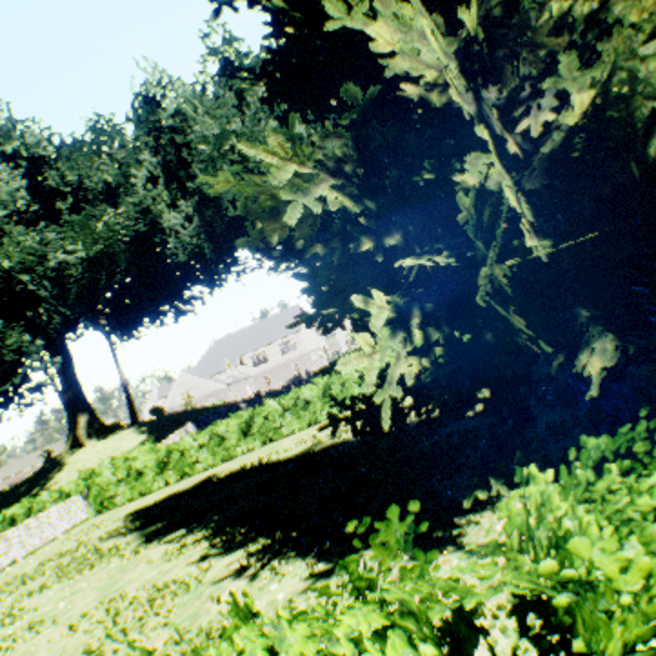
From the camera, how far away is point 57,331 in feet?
175

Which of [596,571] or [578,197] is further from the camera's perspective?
[578,197]

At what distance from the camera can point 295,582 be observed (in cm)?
880

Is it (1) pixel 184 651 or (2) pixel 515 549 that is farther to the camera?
(1) pixel 184 651

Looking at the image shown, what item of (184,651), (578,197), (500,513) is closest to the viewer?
(500,513)

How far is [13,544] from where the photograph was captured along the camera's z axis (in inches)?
1012

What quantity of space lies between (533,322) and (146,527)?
53.2 feet

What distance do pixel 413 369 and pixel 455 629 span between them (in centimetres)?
512

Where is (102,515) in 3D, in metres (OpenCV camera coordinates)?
(-10.72, 8.85, 29.91)

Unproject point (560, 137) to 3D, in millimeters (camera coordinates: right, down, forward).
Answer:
(2760, -2262, 6502)

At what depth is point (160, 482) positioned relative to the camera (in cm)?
2959

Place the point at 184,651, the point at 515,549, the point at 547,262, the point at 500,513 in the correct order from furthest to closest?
the point at 184,651 > the point at 547,262 > the point at 500,513 > the point at 515,549

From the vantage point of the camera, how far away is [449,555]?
7.28 meters

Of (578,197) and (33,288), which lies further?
(33,288)

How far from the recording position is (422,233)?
8.17 meters

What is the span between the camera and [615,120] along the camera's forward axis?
6299 millimetres

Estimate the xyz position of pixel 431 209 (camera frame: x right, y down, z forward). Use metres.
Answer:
(1.55, -1.76, 8.33)

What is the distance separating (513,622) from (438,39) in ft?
19.7

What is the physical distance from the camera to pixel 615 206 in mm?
7203

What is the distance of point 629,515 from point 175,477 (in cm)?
2939

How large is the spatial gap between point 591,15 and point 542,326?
415 cm

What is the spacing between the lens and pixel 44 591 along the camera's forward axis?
16.9 metres

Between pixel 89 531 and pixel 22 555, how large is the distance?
116 inches
